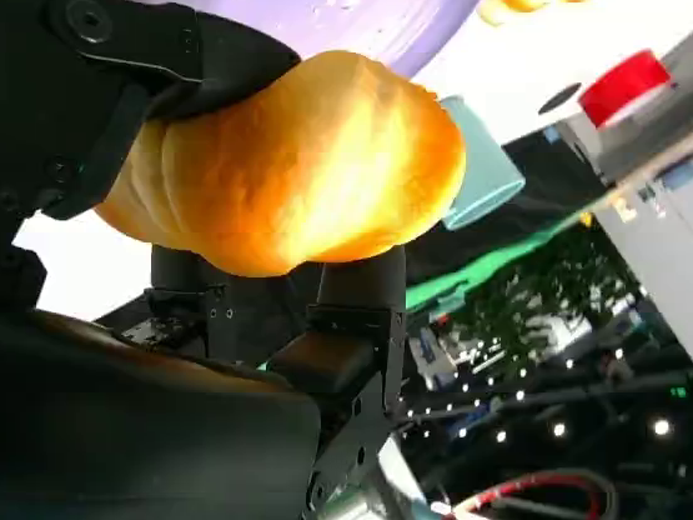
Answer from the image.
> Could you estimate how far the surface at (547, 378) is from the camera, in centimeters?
499.1 centimeters or so.
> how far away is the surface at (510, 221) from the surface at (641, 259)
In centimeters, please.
It comes to 172.0 centimeters.
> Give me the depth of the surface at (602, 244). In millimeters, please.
Around 3897 millimeters.
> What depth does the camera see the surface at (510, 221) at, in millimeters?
Around 908 millimeters.
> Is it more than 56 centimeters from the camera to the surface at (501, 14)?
no
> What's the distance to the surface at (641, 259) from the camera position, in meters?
About 2.273 meters.
